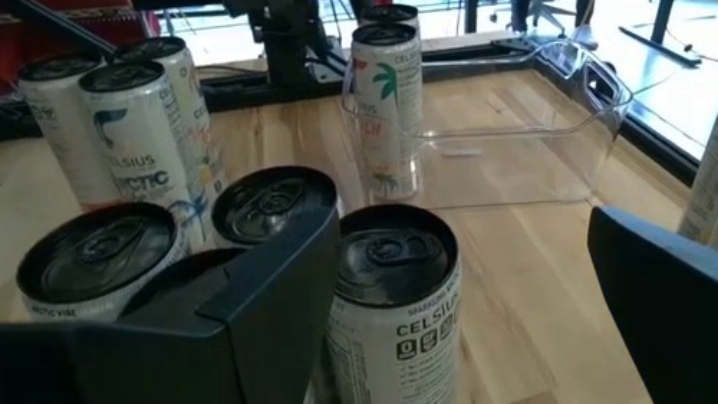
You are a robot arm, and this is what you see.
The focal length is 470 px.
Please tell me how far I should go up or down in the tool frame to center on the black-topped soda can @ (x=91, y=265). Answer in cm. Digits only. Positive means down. 4.9
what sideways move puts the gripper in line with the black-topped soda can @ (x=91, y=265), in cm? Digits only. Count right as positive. -14.0
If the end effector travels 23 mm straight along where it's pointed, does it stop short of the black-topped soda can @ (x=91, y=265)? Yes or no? Yes.
